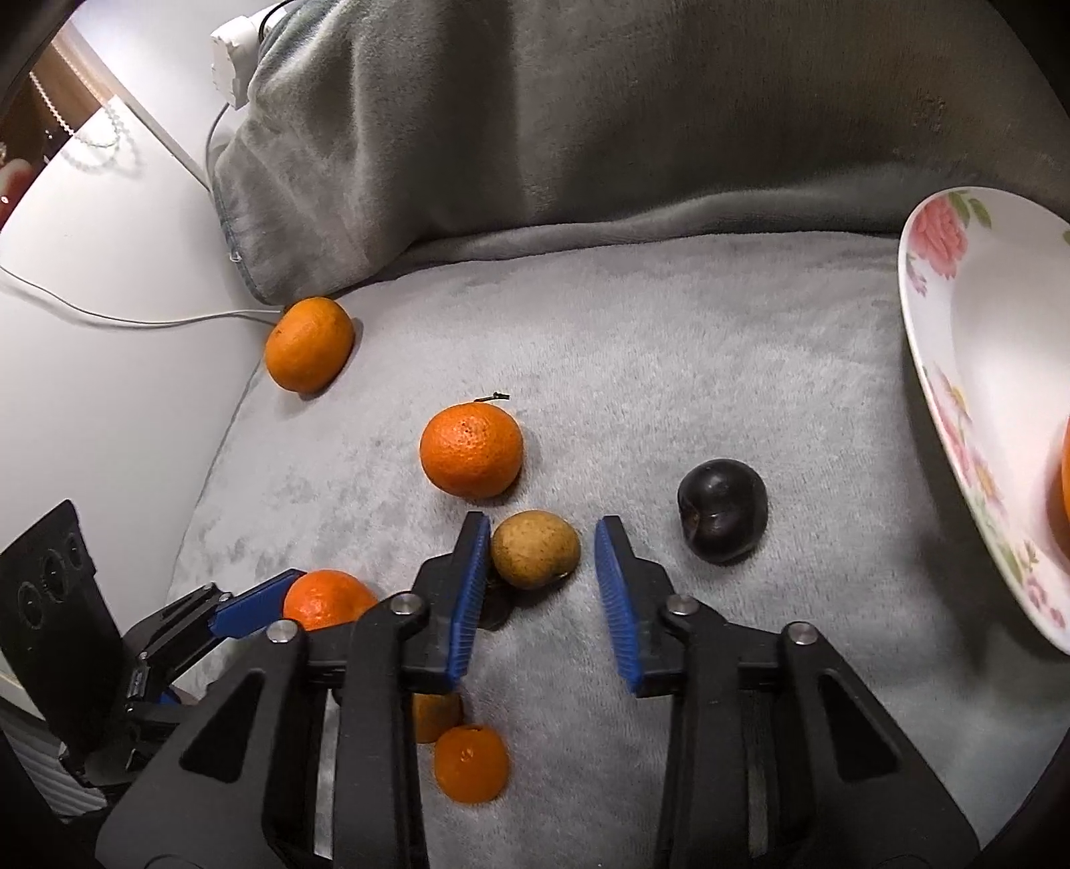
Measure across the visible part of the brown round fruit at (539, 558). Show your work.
Real span ≈ 2.5 cm
Edge pixels: (517, 512), (553, 585)
Span in pixels = √((553 − 517)² + (585 − 512)²) = 81 px
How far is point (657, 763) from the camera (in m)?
0.080
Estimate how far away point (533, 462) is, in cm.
15.1
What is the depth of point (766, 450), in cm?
11.3
